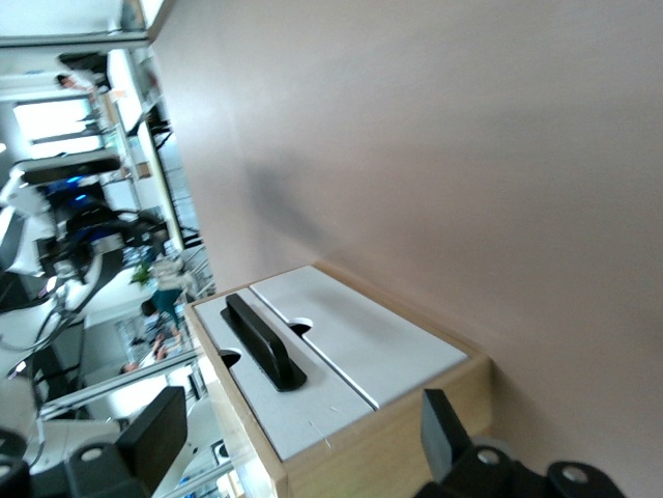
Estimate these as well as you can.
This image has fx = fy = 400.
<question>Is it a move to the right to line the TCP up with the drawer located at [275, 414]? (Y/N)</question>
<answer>N</answer>
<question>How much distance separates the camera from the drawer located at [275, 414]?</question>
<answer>That's 0.317 m.</answer>
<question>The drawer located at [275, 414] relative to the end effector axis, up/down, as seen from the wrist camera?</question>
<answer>The drawer located at [275, 414] is 0.087 m down.</answer>
